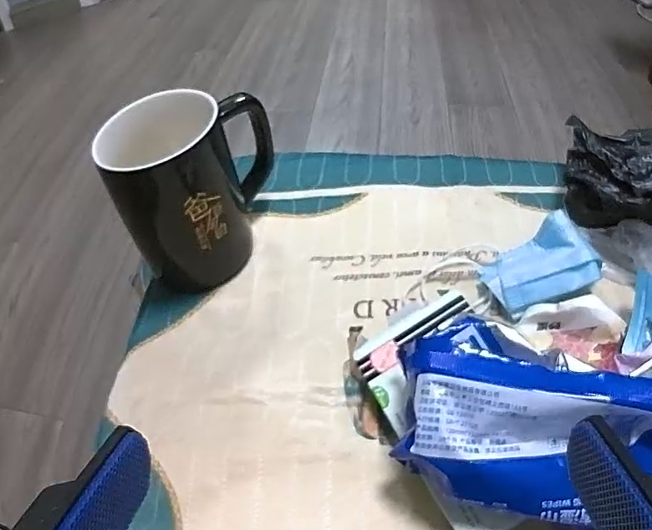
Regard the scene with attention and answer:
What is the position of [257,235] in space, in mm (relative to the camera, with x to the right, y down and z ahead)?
(-50, -22, 374)

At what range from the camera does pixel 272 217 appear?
382 mm

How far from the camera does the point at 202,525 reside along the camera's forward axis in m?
0.244

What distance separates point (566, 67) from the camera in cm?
92.1

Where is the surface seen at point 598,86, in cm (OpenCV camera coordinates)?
(52.8, -35.8, 86.9)

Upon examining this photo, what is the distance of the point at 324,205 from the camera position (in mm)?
384

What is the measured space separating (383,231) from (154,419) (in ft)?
0.654

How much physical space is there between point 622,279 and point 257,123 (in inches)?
10.68

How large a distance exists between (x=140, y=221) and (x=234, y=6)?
1217 mm

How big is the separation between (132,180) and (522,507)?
9.94 inches

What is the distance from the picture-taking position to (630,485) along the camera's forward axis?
0.074 m

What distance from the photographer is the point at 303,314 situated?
1.069 feet

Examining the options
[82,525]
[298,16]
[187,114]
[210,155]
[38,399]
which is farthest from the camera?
[298,16]

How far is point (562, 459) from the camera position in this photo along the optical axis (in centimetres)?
19.0

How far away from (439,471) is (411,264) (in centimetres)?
16.4

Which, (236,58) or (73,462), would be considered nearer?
(73,462)

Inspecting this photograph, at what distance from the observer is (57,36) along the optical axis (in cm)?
141.5

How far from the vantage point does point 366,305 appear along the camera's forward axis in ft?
1.066

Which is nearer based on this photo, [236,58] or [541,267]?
[541,267]

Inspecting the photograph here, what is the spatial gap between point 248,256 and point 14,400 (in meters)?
0.459

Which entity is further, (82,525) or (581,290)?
(581,290)

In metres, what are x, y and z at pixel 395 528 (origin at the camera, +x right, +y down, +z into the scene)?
(0.034, 0.133, 0.234)

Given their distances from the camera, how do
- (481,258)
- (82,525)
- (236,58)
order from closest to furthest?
1. (82,525)
2. (481,258)
3. (236,58)
